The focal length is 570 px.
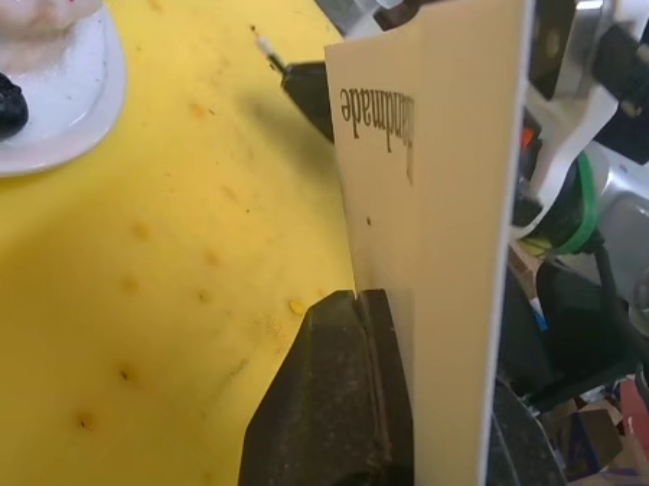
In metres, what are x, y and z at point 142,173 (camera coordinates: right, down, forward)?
(-0.054, -0.020, 0.167)

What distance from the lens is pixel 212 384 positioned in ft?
0.473

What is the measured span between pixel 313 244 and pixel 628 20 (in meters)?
0.136

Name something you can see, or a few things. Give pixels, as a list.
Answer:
- matchbox [439, 208]

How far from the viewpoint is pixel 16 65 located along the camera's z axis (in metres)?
0.130

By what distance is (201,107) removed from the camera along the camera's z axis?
8.35 inches

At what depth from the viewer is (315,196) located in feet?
0.803

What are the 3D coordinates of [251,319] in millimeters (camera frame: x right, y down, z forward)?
(-22, 23, 170)

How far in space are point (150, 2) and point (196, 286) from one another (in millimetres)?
129

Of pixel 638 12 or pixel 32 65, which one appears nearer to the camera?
pixel 32 65

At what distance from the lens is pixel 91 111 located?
0.486ft

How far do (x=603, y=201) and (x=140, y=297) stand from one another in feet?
0.685

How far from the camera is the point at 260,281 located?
0.184 m

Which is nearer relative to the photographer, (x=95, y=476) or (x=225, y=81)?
(x=95, y=476)

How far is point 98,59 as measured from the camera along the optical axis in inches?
6.31

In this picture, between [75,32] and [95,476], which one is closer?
[95,476]

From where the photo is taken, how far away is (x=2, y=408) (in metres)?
0.102

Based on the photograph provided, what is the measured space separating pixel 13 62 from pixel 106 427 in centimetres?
8.4
